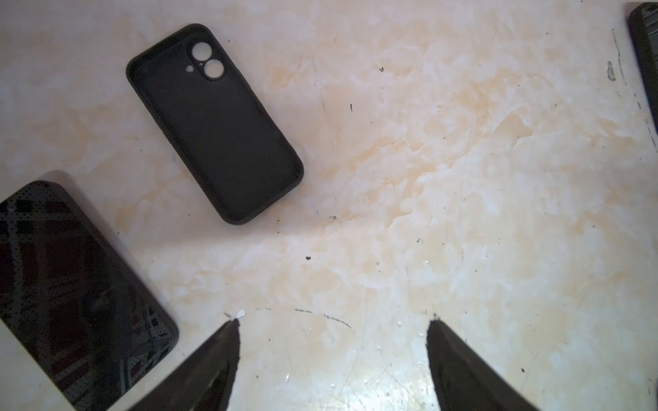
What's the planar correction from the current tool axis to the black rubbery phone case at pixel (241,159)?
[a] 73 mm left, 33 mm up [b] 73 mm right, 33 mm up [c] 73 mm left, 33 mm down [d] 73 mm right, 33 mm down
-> a
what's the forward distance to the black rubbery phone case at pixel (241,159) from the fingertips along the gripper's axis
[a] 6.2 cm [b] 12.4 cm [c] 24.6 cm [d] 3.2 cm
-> b
